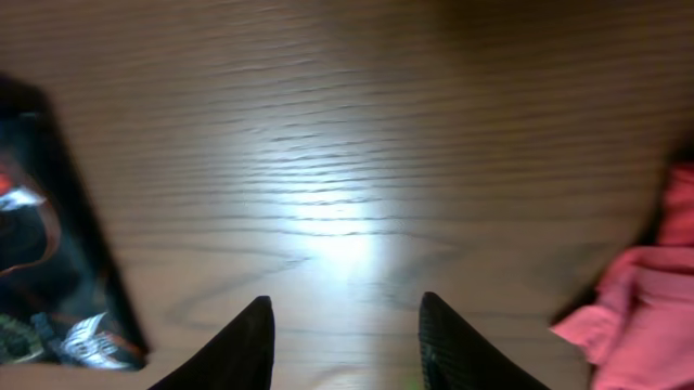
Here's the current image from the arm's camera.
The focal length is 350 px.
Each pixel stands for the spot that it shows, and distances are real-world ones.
(1) Between the spot at (552, 142) and the spot at (548, 69), what's the distance?
Solution: 3.4 centimetres.
(2) Distance, the spot at (458, 324) to the spot at (676, 83)?
Solution: 15.6 centimetres.
(3) How far back from the lens is the spot at (221, 350)?
Solution: 6.4 centimetres.
(4) Depth estimate for the spot at (458, 324), please.
Solution: 7.4 centimetres.
(5) What's the distance to the spot at (548, 69) from the camera position?
Solution: 14.8 centimetres.
(6) Now determine: the spot at (293, 43) or the spot at (466, 310), which is farther from the camera?
Solution: The spot at (466, 310).
